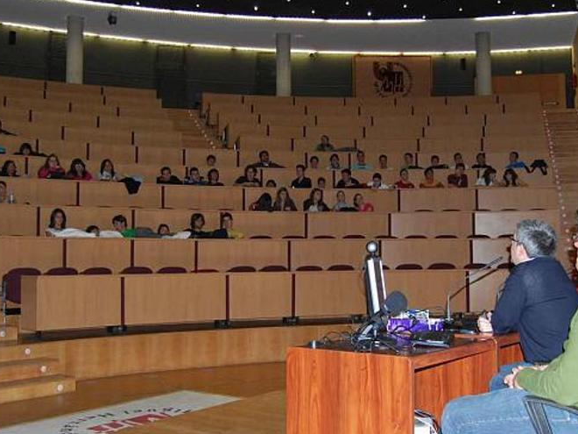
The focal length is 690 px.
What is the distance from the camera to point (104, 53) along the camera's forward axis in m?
15.3

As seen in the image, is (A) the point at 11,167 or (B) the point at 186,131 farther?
(B) the point at 186,131

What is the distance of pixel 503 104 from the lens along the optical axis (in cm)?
1227

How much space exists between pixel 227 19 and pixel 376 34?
10.5ft

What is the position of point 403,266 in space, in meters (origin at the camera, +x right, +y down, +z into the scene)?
(1.16, 0.50, 7.08)

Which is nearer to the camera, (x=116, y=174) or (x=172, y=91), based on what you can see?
(x=116, y=174)

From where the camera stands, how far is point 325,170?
9661mm

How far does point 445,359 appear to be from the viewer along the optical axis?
2.45 metres

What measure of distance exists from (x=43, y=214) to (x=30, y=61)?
28.8ft

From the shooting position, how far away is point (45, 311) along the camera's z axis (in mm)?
5481

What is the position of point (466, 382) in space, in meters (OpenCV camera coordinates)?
(0.81, 0.76, 3.20)

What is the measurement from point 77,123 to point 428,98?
6.47 meters

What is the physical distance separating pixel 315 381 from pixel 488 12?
12212 mm

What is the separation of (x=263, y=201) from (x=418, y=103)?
5.68 meters

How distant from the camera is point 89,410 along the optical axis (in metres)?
4.46

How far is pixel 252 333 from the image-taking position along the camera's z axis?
6.45 metres

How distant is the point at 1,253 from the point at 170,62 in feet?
34.5

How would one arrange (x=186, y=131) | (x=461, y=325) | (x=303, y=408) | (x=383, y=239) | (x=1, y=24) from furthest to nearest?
1. (x=1, y=24)
2. (x=186, y=131)
3. (x=383, y=239)
4. (x=461, y=325)
5. (x=303, y=408)

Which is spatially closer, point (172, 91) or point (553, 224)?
point (553, 224)

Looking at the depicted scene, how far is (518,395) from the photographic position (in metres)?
2.03

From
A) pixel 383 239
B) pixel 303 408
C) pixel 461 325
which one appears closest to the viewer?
pixel 303 408

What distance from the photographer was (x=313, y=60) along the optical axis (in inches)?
650

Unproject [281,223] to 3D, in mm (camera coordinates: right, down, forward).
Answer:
(-87, 71, 8070)
